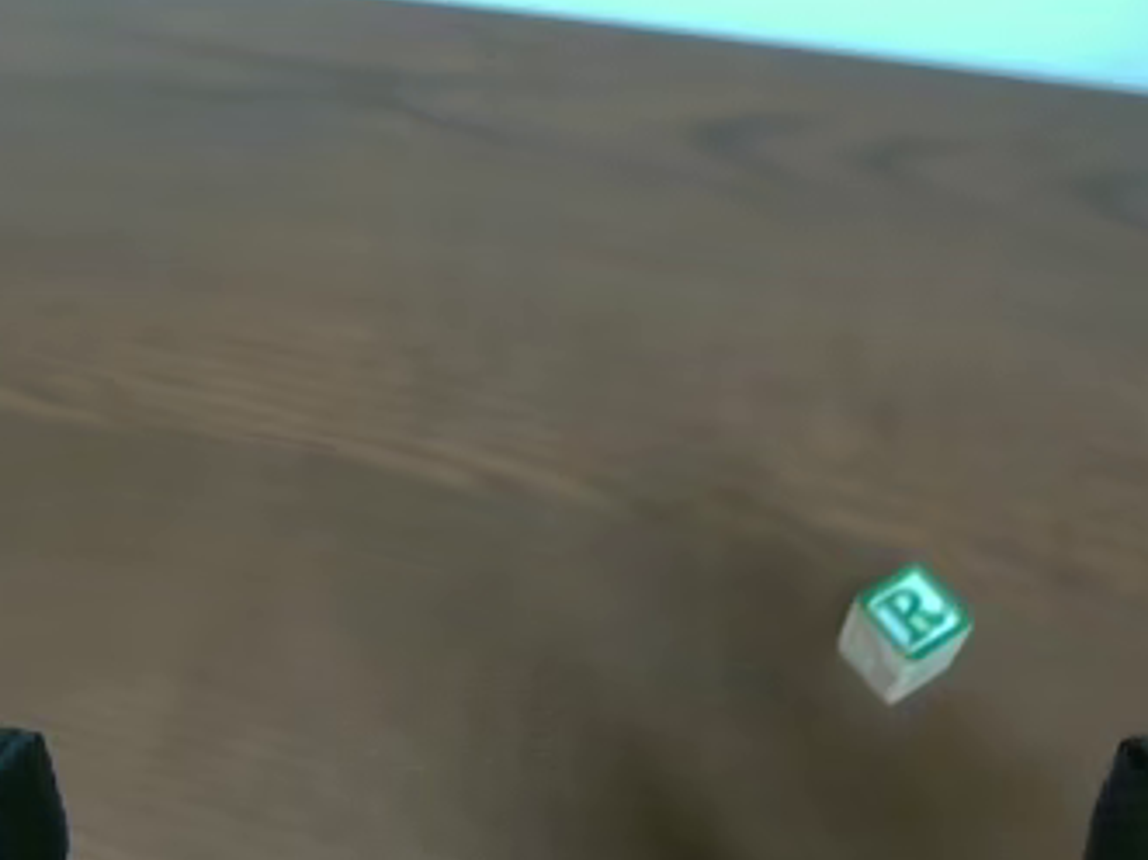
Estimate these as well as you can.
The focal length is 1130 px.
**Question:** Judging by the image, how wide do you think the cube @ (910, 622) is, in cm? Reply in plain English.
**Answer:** The true width of the cube @ (910, 622) is 4.1 cm.

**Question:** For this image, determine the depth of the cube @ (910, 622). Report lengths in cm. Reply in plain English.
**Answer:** From where the picture was taken, the cube @ (910, 622) is about 38.3 cm away.

